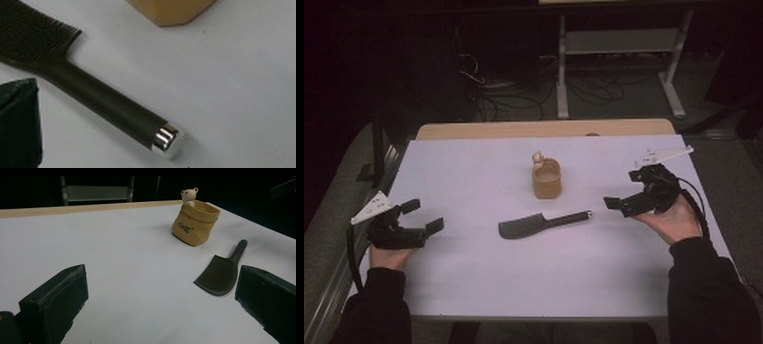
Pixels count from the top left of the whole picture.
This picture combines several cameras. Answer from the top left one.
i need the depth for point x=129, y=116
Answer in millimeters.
217
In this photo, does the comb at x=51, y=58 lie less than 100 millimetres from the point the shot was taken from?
No
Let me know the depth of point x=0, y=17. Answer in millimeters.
294
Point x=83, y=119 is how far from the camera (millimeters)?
242
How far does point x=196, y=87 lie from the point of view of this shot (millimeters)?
240
